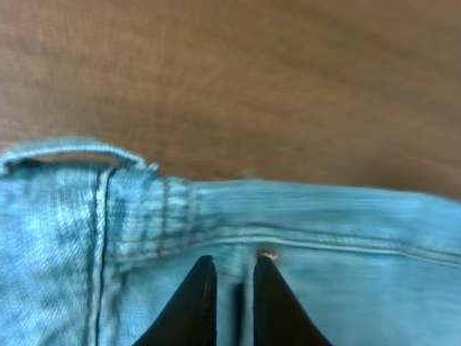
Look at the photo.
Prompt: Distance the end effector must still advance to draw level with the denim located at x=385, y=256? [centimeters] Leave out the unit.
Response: 8.6

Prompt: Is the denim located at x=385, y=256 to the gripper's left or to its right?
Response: right

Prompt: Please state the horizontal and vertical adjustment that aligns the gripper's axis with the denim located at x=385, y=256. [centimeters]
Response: 8.3 to the right; 7.5 down

